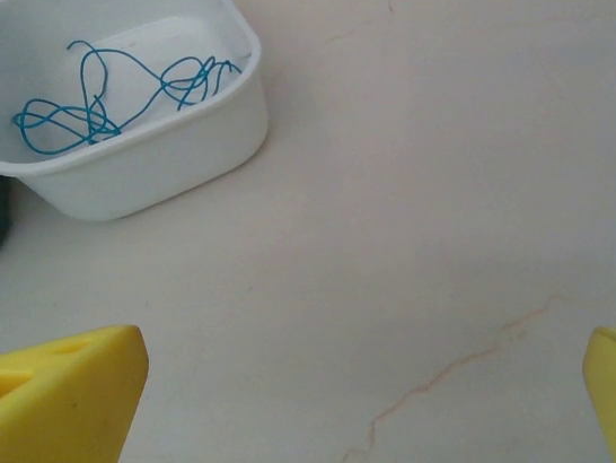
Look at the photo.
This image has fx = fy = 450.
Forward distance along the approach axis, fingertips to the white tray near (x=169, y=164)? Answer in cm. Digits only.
16.0
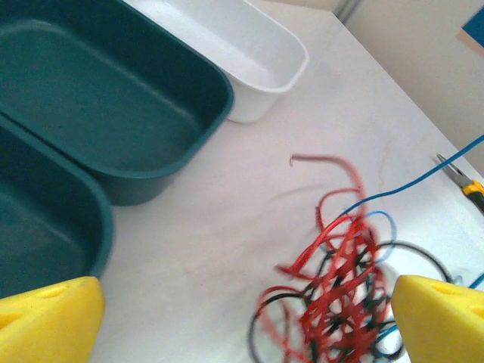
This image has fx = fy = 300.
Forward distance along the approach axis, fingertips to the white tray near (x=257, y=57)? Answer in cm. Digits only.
38.9
